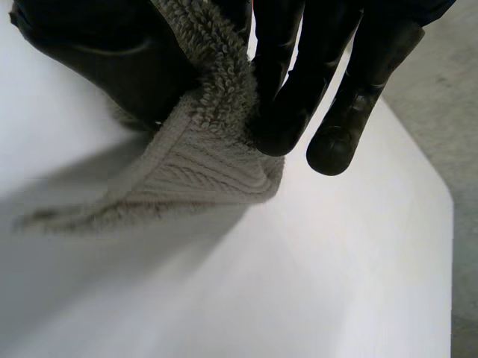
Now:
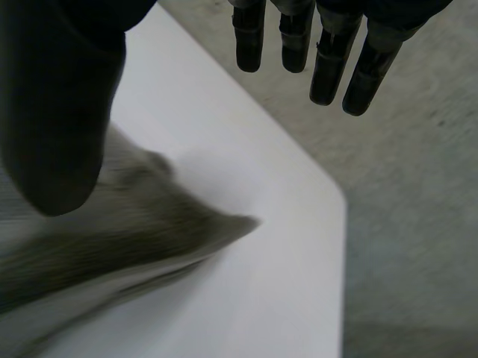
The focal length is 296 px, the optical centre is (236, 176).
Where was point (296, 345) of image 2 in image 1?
[425, 299]
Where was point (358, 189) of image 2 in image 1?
[466, 192]
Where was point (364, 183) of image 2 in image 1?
[475, 187]
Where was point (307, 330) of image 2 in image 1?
[430, 292]
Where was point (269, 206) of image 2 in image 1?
[402, 197]
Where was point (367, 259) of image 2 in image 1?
[458, 256]
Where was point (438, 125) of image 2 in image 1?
out of view
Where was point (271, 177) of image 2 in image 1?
[401, 172]
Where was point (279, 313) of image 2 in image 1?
[415, 275]
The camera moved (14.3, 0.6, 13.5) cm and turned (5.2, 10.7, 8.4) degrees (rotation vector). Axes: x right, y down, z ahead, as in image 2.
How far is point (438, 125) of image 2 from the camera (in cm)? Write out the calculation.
In image 1: out of view, so can't triangulate
Estimated depth ≈ 50.4 cm
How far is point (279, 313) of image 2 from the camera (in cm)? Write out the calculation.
In image 1: (415, 275)
Lens distortion: small
Without the rotation = (415, 275) rotated by (-5.2, -10.7, -8.4) degrees = (364, 273)
Disparity in x = 364 - 279 = 85 px
Pixels from centre = 364 - 236 = 128 px
Depth = (focal length × move right - pixels from centre × move ahead) / disparity = (296 × 14.3 - 128 × 13.5) / 85 = (4232.8 - 1728) / 85 = 2504.8 / 85 = 29.5 cm
